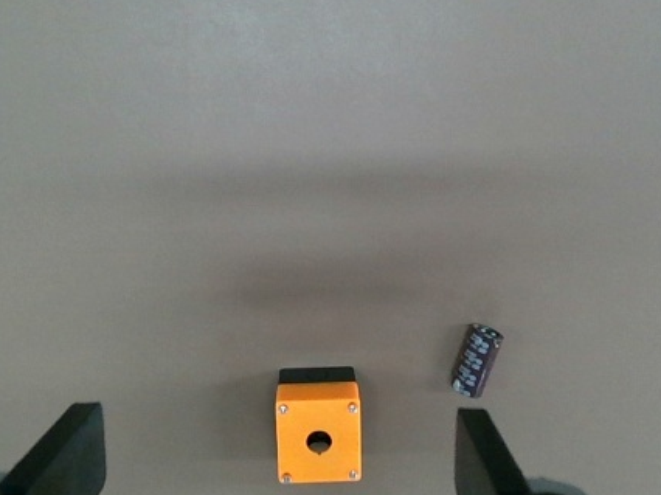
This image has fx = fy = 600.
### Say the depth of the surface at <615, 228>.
around 0.551 m

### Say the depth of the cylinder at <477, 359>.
around 0.552 m

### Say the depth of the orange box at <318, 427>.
around 0.524 m

